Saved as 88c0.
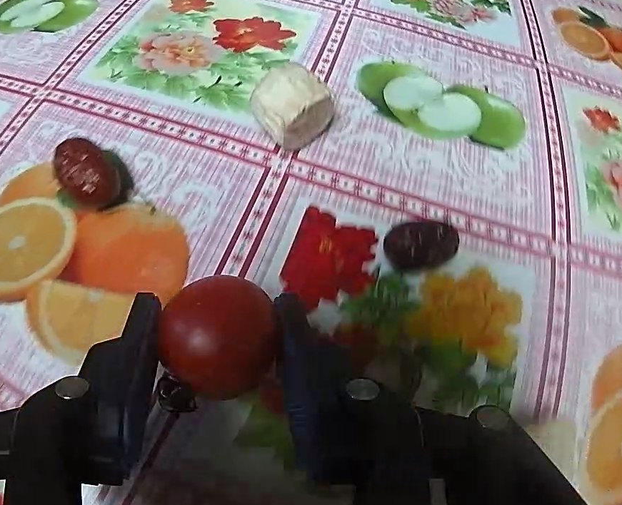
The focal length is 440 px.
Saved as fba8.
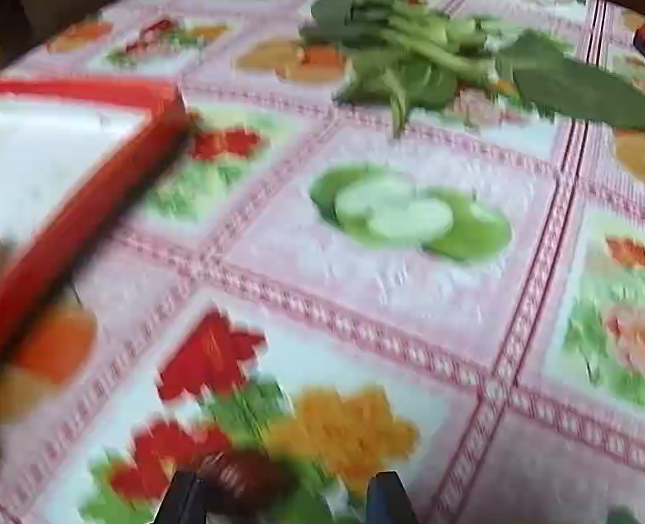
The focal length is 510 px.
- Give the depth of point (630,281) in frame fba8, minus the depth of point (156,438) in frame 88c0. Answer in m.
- 0.066 m.
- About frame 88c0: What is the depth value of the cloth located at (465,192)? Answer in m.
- ~0.172 m.
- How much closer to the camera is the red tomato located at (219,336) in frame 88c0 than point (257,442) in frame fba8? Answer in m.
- 0.049 m.
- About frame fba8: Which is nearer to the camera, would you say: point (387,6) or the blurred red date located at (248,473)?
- The blurred red date located at (248,473).
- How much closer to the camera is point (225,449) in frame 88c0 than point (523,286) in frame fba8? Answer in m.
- 0.064 m.
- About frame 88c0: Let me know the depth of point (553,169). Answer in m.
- ~0.180 m.
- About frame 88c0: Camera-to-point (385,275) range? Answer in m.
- ~0.152 m.
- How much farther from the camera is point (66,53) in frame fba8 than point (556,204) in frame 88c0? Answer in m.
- 0.209 m.
